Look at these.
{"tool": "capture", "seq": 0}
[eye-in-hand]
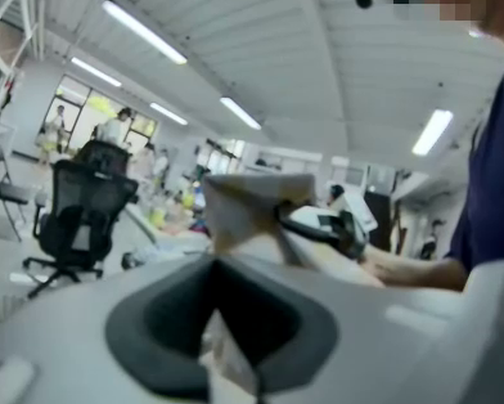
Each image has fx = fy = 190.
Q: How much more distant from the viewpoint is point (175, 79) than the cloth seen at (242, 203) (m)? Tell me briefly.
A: Roughly 2.72 metres farther from the camera.
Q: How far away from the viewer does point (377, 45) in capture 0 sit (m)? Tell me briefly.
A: 1.38 metres.
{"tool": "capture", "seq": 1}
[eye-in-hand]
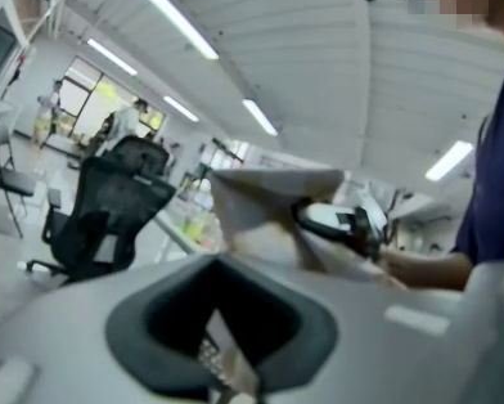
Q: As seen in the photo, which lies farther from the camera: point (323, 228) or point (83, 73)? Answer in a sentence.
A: Point (83, 73) sits farther back.
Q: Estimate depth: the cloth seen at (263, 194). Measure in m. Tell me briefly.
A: Roughly 0.21 metres from the viewpoint.
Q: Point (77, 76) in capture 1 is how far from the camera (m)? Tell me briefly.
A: Somewhere near 2.64 metres.
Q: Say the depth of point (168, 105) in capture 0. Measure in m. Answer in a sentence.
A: That's 3.71 metres.
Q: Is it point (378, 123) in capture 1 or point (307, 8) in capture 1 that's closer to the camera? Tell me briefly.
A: Point (307, 8) in capture 1, by the look of it.
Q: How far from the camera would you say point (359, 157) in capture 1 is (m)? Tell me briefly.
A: Maybe 3.73 metres.
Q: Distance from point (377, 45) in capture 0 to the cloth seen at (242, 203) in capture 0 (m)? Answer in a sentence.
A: That's roughly 2.23 metres.
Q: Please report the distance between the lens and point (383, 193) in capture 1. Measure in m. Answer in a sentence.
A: It's 3.87 metres away.
